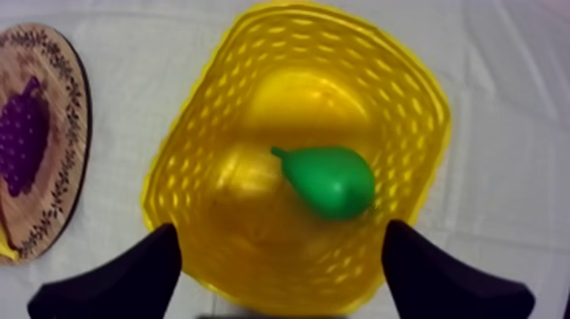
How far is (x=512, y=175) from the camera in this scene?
330 millimetres

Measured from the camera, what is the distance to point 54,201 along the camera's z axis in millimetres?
285

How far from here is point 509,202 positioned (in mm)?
327

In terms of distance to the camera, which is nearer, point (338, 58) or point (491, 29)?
point (338, 58)

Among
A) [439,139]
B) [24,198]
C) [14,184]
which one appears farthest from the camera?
[24,198]

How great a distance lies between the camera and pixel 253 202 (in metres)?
0.307

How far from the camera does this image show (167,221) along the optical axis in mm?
218

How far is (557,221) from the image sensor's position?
1.088 feet

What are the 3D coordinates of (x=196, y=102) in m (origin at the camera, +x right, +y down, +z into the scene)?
(-0.067, -0.040, 0.218)

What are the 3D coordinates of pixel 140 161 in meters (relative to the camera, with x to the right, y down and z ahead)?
(-0.153, 0.001, 0.304)

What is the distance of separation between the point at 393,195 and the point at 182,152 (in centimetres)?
16.9

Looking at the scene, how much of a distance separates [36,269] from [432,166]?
0.423m

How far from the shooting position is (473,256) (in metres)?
0.320

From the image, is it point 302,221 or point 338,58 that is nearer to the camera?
point 338,58

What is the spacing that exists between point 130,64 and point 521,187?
469mm

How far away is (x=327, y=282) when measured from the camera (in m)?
0.238

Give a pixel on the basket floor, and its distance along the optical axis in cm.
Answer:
(246,216), 30.5 cm

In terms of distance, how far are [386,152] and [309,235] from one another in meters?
0.106
